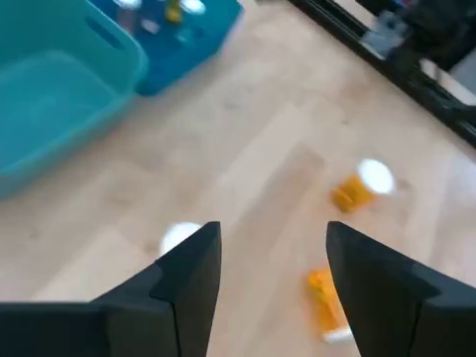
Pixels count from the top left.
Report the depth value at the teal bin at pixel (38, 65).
35 cm

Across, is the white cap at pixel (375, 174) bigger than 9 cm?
no

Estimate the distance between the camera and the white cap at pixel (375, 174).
37 cm

